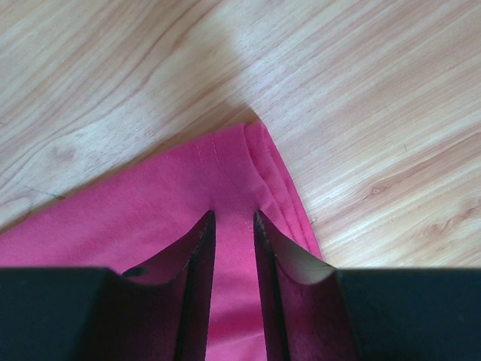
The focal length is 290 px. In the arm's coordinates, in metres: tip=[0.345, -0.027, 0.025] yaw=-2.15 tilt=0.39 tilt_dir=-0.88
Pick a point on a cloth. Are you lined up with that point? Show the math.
Cloth: pixel (116, 223)
Spot straight below the gripper: (234, 217)
Offset right in the picture ~ -0.060 m
Offset up in the picture ~ 0.002 m
Picture right, in the arm's axes = (cos(yaw), sin(yaw)) = (cos(-2.15), sin(-2.15)) = (-0.547, -0.837)
Picture up, in the arm's axes = (-sin(yaw), cos(yaw)) = (0.837, -0.547)
Move = offset right * picture right + offset up * picture up = -0.060 * (-0.547, -0.837) + 0.002 * (0.837, -0.547) = (0.034, 0.049) m
Target = tip + move = (0.345, -0.027) + (0.034, 0.049) = (0.379, 0.022) m
Distance to move = sqrt(0.034**2 + 0.049**2) = 0.060 m
Lined up (within 0.02 m)? 0.060 >= 0.02, so no
